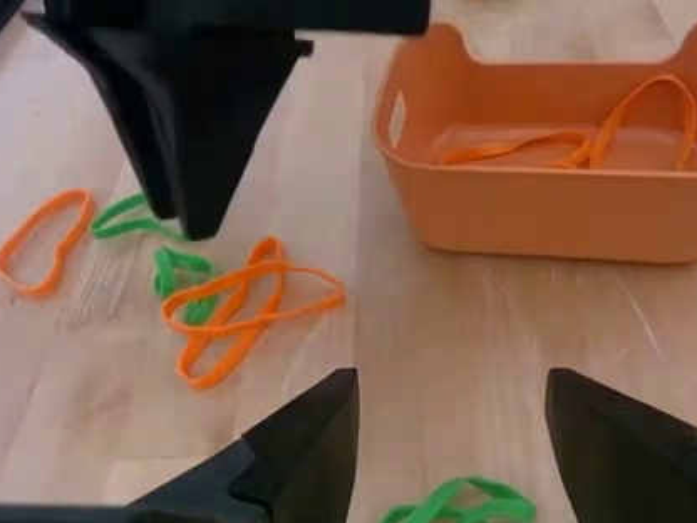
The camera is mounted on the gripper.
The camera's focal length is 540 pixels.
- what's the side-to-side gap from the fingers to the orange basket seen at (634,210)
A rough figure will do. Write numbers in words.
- seven centimetres right
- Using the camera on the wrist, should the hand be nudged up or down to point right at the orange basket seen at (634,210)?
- up
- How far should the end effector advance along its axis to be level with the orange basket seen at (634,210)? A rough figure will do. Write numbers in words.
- ten centimetres
